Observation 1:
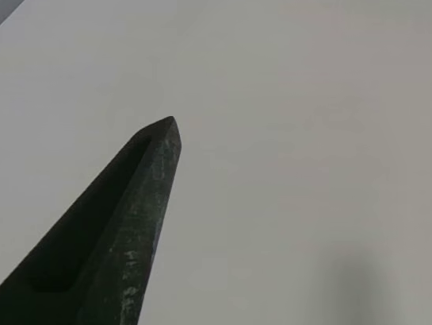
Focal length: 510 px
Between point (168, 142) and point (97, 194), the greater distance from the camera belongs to point (168, 142).
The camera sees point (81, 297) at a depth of 77 mm.
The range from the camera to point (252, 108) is 271 mm.
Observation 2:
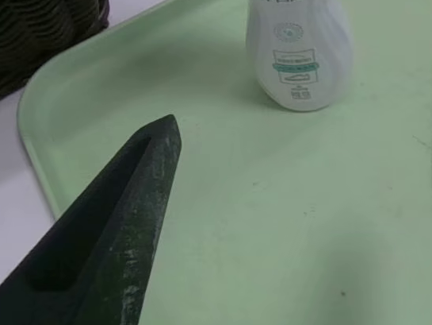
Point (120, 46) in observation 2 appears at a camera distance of 292 mm.
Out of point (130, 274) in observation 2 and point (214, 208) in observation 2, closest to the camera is point (130, 274) in observation 2.
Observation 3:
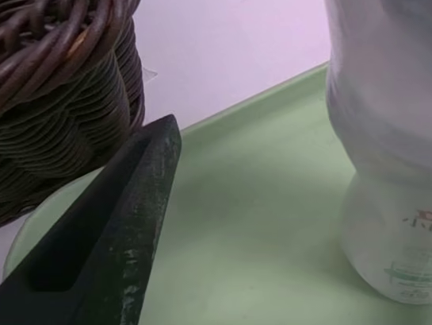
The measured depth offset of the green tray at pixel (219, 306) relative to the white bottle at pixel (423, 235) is 85 mm.
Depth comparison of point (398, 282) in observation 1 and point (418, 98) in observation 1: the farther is point (418, 98) in observation 1.
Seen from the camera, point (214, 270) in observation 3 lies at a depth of 188 mm.
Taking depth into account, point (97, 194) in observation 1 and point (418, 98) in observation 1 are 213 mm apart.
